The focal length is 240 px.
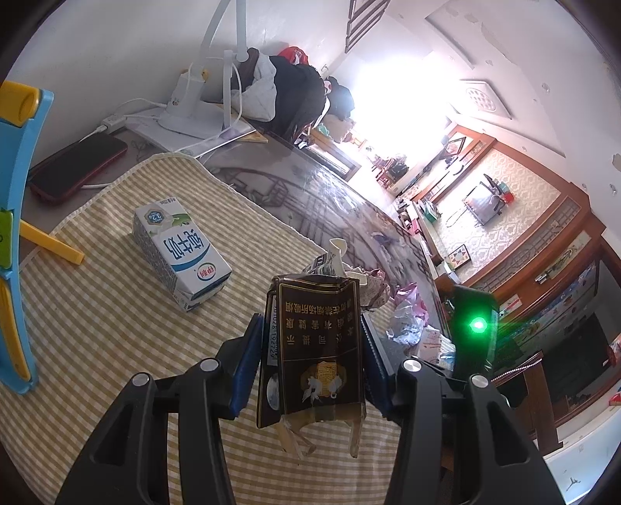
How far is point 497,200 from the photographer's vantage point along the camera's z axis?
2.388 m

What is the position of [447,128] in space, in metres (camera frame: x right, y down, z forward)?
(3.020, -2.924, 4.001)

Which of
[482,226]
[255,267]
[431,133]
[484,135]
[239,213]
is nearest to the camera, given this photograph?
[255,267]

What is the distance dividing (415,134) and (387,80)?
1.997 meters

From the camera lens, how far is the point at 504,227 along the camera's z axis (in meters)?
2.213

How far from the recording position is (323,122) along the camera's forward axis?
2778 mm

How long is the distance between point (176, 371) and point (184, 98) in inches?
17.72

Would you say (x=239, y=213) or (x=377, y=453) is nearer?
(x=377, y=453)

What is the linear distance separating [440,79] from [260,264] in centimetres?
439.0

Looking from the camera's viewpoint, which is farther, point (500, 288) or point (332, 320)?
point (500, 288)

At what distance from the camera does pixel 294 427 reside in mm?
86

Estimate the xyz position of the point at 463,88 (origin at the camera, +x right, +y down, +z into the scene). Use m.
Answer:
(2.253, -2.542, 2.245)

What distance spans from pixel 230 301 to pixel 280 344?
0.505ft

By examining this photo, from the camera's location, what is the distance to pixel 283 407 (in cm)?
8.5

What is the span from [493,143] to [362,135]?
2705mm

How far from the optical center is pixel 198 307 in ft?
0.679

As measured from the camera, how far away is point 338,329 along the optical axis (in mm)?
108

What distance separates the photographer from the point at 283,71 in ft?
1.967

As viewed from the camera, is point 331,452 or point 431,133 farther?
point 431,133

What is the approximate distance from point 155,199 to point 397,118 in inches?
204.80

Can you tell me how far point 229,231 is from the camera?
293mm

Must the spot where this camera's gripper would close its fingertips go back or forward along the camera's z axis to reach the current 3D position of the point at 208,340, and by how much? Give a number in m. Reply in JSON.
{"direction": "forward", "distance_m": 0.062}

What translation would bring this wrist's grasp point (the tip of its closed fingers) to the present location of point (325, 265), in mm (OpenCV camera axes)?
(18, -30, 138)

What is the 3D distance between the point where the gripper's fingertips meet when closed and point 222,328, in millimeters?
118

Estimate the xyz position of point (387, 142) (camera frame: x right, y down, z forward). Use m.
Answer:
(1.654, -2.548, 4.464)

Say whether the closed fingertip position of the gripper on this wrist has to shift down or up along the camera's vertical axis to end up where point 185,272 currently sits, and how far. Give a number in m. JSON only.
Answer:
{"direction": "up", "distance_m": 0.026}

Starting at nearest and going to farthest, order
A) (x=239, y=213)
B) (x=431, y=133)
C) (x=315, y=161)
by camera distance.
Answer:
(x=239, y=213) → (x=315, y=161) → (x=431, y=133)
